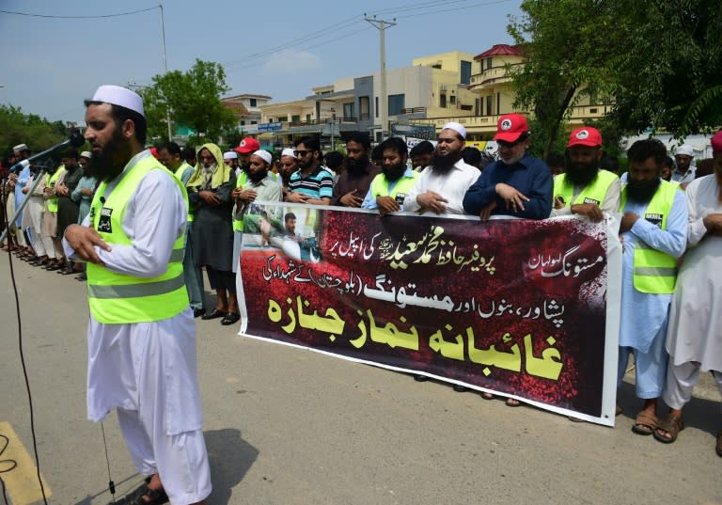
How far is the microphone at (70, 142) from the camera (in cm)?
245.7
